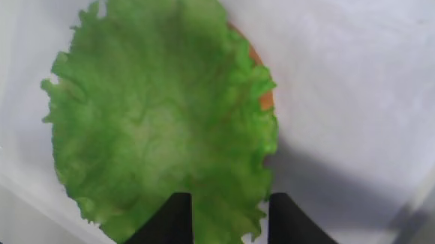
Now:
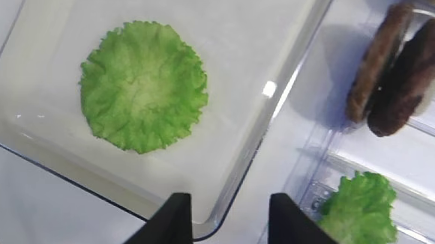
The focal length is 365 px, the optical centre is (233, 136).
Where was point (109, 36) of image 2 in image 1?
[84, 21]
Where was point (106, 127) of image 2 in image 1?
[102, 205]
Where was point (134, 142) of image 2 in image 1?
hidden
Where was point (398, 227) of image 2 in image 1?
out of view
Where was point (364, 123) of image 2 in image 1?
out of view
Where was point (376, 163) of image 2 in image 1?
out of view
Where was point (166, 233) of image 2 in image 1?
on the gripper
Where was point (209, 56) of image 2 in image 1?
[303, 54]
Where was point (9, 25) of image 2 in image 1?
out of view
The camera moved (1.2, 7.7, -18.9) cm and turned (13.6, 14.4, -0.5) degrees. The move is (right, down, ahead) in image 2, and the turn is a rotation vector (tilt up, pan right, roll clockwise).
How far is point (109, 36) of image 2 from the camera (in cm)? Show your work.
In image 1: (84, 21)
Lens distortion: small
Without the rotation = (84, 21) rotated by (-13.6, -14.4, 0.5) degrees = (-26, 100)
Parallax in x = -26 − 109 = -135 px
Pixels from centre = -26 − 233 = -259 px
Depth = (focal length × move right − pixels from centre × move ahead) ÷ parallax = (365 × 1.2 − (-259) × (-18.9)) ÷ (-135) = (438 − 4895.1) ÷ (-135) = -4457.1 ÷ (-135) = 33.0 cm
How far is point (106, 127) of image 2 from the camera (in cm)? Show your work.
In image 1: (102, 205)
Lens distortion: small
Without the rotation = (102, 205) rotated by (-13.6, -14.4, 0.5) degrees = (-34, 317)
Parallax in y = 317 − 127 = 190 px
Pixels from centre = 317 − 136 = 181 px
Depth = (focal length × move down − pixels from centre × move ahead) ÷ parallax = (365 × 7.7 − 181 × (-18.9)) ÷ 190 = (2810.5 − (-3420.9)) ÷ 190 = 6231.4 ÷ 190 = 32.8 cm
